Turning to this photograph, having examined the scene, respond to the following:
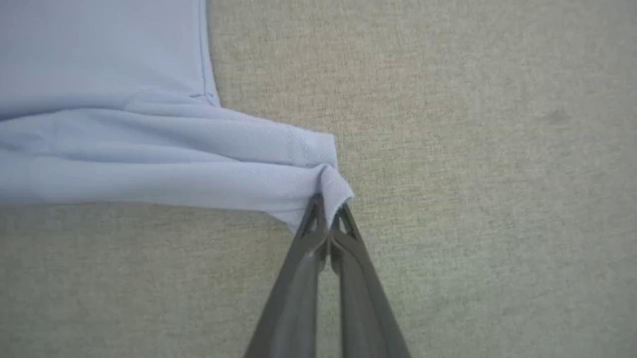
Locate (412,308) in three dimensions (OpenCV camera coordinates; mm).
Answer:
(49, 66, 124)

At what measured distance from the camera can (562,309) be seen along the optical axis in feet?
0.415

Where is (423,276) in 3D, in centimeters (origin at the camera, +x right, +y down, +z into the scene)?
(5.5, 5.1, 12.5)

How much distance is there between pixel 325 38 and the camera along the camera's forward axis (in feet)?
0.442

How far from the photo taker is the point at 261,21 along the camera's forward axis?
0.444 feet

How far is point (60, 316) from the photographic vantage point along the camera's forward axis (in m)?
0.118

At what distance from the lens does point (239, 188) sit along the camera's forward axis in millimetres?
115

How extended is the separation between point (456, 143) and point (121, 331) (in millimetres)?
199

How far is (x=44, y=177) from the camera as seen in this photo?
0.106 metres

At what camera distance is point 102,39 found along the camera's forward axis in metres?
0.125

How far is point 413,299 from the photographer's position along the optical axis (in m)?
0.124

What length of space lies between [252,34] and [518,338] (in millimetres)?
220

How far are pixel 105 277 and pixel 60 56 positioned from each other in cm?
12.0

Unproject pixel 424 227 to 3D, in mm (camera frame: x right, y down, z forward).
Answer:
(56, 26, 128)

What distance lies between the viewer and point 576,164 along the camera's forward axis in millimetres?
134

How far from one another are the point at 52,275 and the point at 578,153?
299 millimetres

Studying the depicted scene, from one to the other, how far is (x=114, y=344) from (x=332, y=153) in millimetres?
145

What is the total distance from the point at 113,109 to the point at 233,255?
95mm
